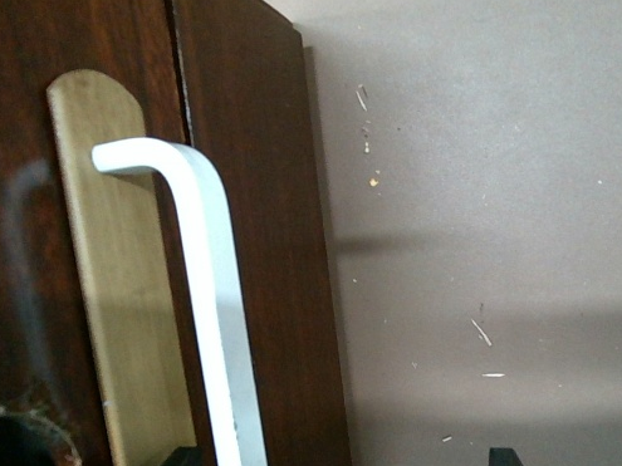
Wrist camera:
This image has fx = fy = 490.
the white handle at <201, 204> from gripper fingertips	9.6 cm.
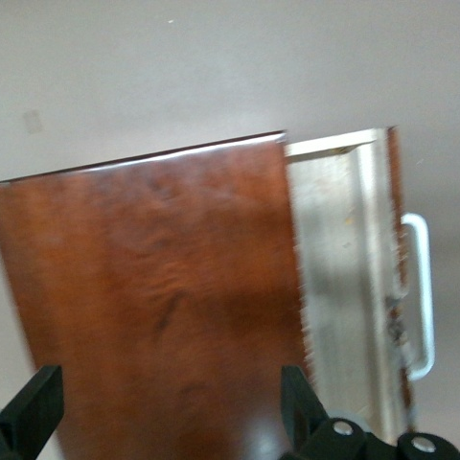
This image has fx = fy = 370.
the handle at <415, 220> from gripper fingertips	43.2 cm.
